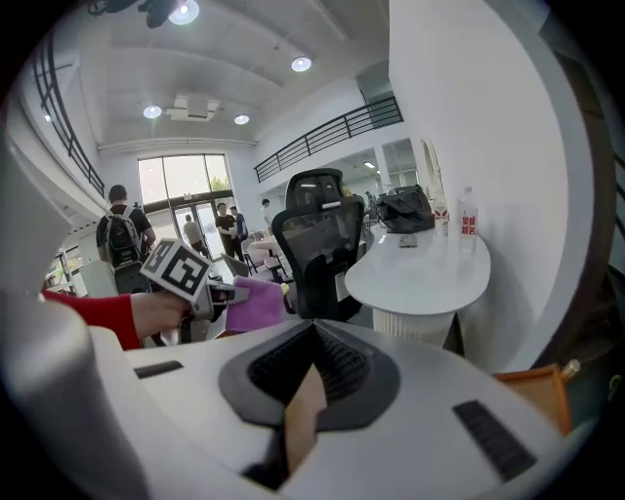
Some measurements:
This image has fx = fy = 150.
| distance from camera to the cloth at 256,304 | 0.29 metres |
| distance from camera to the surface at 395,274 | 0.39 metres |
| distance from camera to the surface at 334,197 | 0.62 metres |
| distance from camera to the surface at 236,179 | 5.19 metres |
